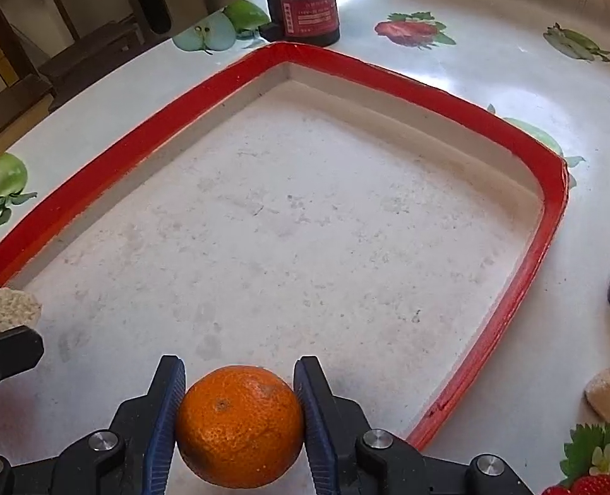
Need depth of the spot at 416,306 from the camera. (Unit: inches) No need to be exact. 6 inches
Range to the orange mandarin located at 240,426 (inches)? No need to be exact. 4 inches
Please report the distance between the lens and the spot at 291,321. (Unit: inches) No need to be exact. 6 inches
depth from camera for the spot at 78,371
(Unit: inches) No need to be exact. 6 inches
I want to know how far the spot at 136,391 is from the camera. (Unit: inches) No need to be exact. 6 inches
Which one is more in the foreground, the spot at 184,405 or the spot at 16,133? The spot at 184,405
